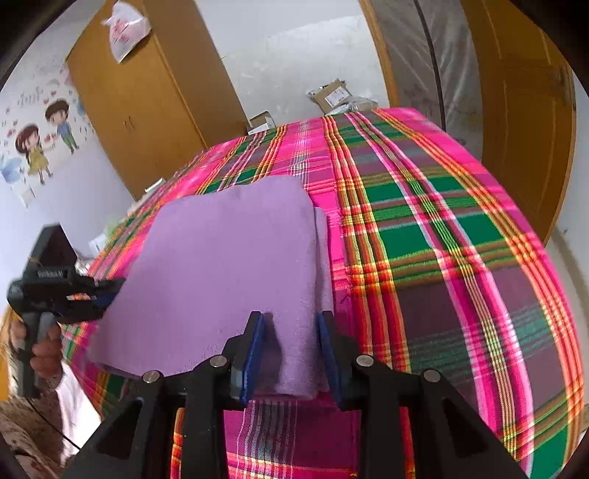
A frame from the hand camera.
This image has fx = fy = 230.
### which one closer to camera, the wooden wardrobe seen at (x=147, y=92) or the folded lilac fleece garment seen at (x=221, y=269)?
folded lilac fleece garment

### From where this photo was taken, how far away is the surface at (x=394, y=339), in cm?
11.5

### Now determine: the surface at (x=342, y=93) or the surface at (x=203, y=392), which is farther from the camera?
surface at (x=342, y=93)

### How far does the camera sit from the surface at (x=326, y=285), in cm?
14.9

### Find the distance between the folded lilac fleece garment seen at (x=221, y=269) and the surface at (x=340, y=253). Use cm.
9.3

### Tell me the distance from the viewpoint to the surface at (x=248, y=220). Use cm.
19.5

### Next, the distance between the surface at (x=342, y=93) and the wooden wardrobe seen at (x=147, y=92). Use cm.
104.2

